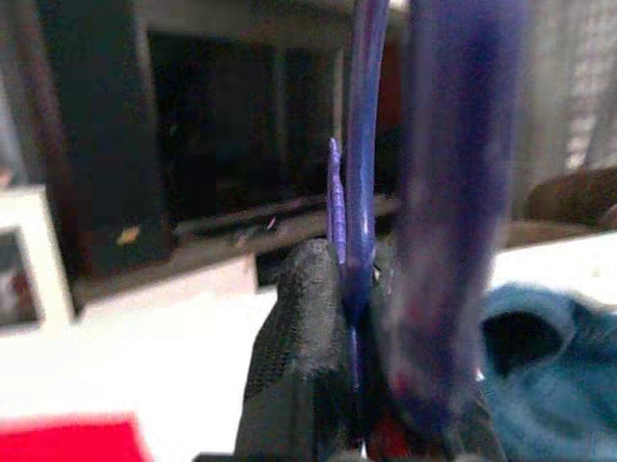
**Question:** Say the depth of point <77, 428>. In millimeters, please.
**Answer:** 363 mm

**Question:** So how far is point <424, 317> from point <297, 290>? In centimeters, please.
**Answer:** 2 cm

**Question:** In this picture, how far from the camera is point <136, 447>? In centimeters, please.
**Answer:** 33 cm

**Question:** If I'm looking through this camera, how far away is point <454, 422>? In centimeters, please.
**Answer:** 6 cm

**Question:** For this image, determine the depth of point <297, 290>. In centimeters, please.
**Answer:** 7 cm

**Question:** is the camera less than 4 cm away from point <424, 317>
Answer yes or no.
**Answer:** No

